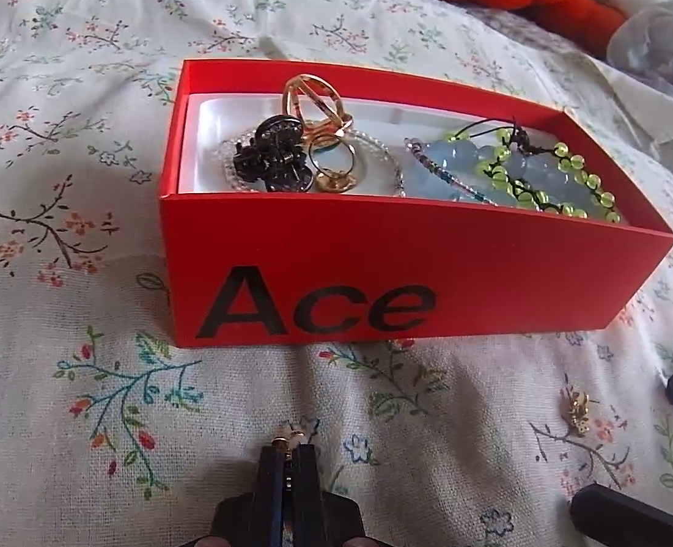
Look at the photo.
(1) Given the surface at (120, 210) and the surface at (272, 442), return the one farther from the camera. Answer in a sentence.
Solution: The surface at (120, 210) is further.
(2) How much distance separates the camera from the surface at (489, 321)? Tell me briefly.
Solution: Depth: 0.150 metres.
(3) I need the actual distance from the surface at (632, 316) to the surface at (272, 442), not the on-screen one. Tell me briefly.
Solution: About 0.185 metres apart.
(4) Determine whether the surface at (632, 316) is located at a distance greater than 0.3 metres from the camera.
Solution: no
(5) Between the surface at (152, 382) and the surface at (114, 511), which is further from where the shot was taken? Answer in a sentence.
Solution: The surface at (152, 382) is more distant.
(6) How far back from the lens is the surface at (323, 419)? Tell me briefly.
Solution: Roughly 0.126 metres.
